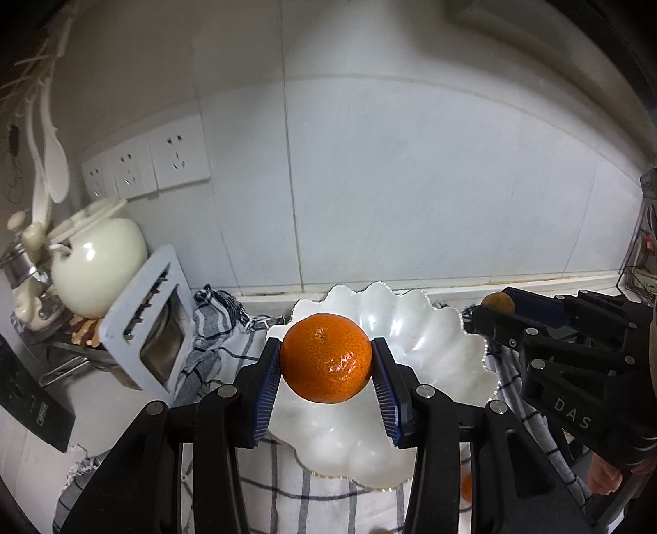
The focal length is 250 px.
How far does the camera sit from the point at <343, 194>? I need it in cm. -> In camera coordinates, the point at <343, 194> has a depth of 31.0 cm.
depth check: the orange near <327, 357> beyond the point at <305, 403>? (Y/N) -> N
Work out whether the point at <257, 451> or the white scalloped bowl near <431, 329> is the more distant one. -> Of the point at <257, 451> and the white scalloped bowl near <431, 329>, the more remote from the camera is the white scalloped bowl near <431, 329>.
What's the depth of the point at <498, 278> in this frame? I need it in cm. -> By my estimate, the point at <498, 278> is 39.5 cm from the camera.
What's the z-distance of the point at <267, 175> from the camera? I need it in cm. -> The depth of the point at <267, 175> is 29.1 cm.
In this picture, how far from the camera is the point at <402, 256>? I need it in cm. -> By my estimate, the point at <402, 256> is 36.7 cm from the camera.
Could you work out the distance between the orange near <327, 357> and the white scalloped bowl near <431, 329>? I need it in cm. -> The vector from the orange near <327, 357> to the white scalloped bowl near <431, 329> has a length of 28.8 cm.
